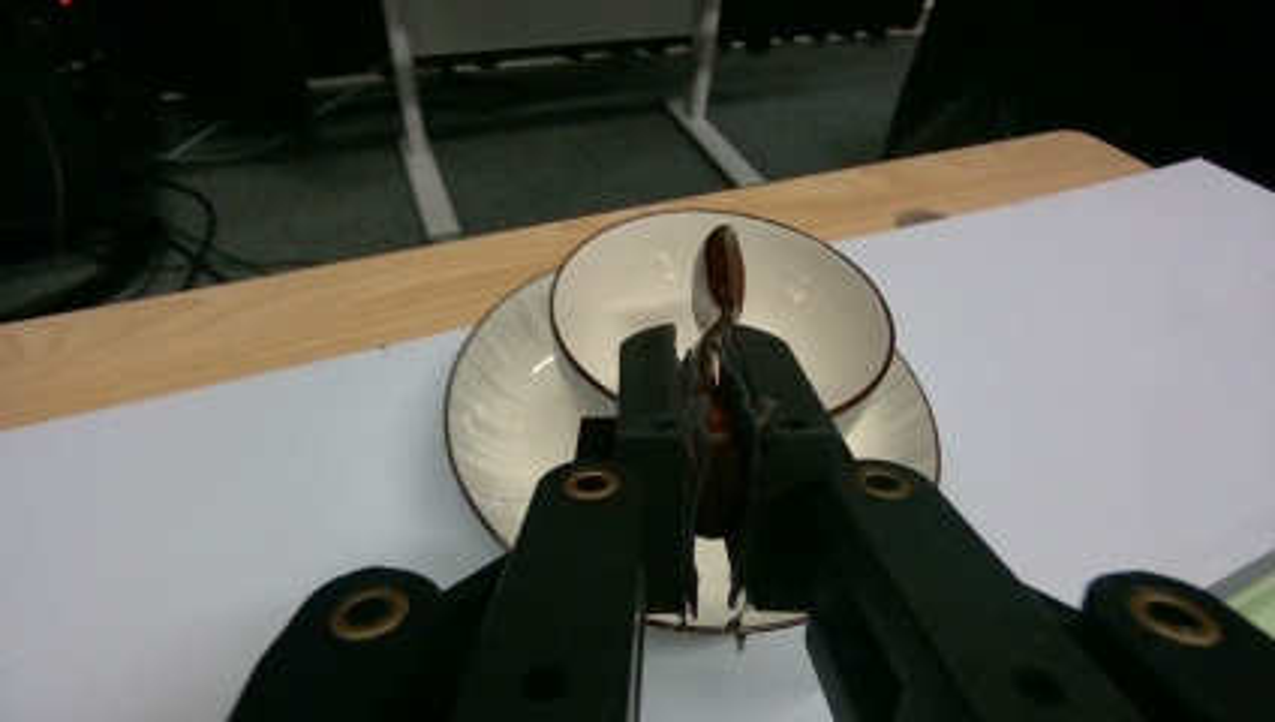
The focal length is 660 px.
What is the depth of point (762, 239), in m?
0.255
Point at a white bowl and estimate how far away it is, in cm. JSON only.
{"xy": [620, 290], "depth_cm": 24.7}
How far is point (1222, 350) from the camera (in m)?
0.336
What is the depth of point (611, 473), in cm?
7.4
